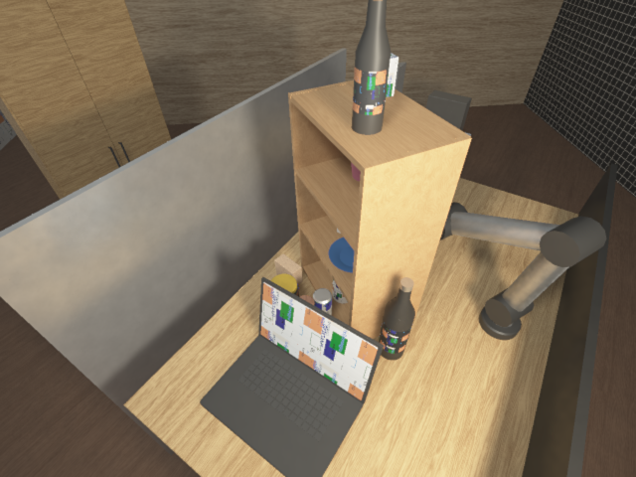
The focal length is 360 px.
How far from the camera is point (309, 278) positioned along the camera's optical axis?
1.195 meters

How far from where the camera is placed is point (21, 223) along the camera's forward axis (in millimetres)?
763

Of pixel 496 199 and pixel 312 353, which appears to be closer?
pixel 312 353

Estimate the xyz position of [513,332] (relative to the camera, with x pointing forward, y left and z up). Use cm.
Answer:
(101.3, -55.7, -26.8)

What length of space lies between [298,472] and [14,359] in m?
2.030

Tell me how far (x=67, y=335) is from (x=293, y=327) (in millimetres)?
604

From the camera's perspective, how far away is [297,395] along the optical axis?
919 millimetres

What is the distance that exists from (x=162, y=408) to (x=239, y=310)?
33.5 cm

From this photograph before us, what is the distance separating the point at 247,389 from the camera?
0.933 metres

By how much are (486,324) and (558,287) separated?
0.339m

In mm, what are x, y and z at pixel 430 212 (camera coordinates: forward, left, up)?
(757, -241, 56)

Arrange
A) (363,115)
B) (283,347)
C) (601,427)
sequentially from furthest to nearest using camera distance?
1. (601,427)
2. (283,347)
3. (363,115)

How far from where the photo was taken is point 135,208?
3.194 ft

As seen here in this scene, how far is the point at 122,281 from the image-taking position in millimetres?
1030

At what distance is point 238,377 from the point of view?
3.139ft

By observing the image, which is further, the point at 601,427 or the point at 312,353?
the point at 601,427

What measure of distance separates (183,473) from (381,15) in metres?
1.858

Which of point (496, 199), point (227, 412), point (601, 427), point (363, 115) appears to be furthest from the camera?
point (601, 427)

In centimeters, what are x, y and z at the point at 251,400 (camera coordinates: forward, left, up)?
(91.1, 17.0, -41.7)

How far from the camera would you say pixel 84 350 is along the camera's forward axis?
1.010 metres

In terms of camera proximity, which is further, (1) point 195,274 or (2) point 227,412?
(1) point 195,274

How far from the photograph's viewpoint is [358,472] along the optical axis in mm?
806

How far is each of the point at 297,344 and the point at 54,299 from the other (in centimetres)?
61.7
